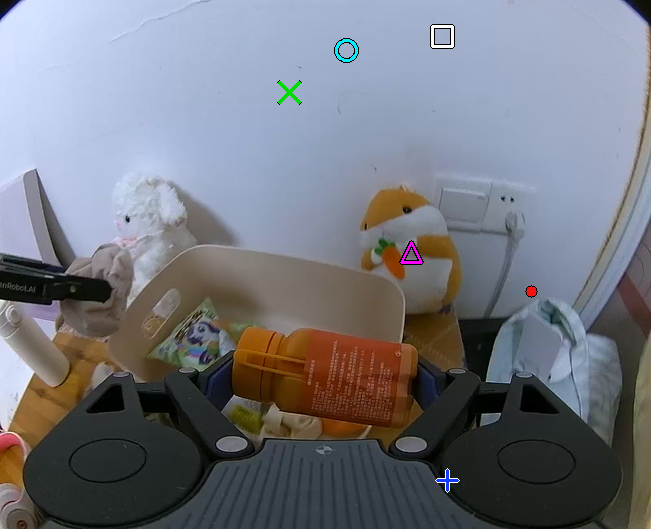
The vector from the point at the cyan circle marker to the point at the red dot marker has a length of 51.3 cm.
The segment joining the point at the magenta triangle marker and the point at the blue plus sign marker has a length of 32.4 cm.
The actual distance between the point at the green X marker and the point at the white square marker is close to 20.4 cm.
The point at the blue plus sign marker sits 4.4 cm from the camera.
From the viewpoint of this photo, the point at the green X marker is 31.7 cm away.
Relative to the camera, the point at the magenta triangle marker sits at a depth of 35.1 cm.
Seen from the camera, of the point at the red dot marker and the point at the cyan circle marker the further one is the point at the red dot marker.
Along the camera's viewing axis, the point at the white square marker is 25.0 cm out.
